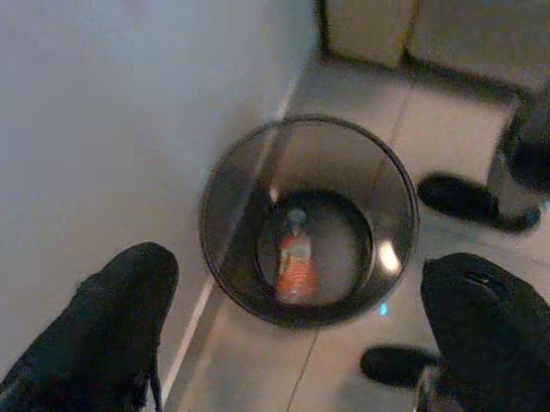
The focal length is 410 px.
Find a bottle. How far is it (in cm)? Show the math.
Location: (297, 273)
Edges: (279, 255), (312, 258)
Span in the image = √((312 − 279)² + (258 − 255)²) = 33 px
Actual span ≈ 5.2 cm
Distance = focal length × actual span ÷ span in the image = 410 × 5.2 ÷ 33 = 64.6 cm
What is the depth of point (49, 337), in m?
0.066
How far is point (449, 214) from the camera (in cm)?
64.1
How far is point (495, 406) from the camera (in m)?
0.072
